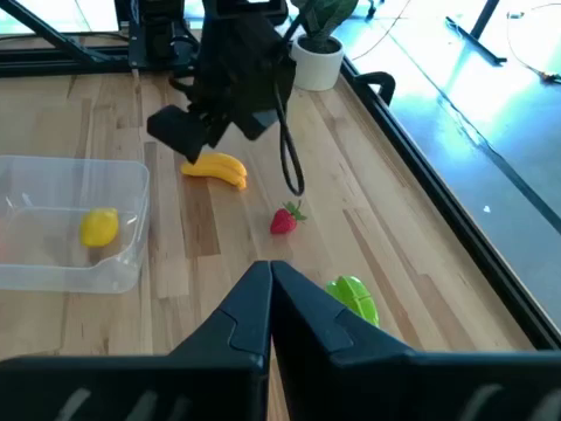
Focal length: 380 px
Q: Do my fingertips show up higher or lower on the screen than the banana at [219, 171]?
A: lower
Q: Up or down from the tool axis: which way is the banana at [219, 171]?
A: down
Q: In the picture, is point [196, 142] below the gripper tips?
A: no
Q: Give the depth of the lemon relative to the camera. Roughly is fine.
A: 45 centimetres
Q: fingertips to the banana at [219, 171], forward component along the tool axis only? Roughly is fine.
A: 43 centimetres
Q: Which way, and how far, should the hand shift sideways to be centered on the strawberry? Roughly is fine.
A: right 6 centimetres
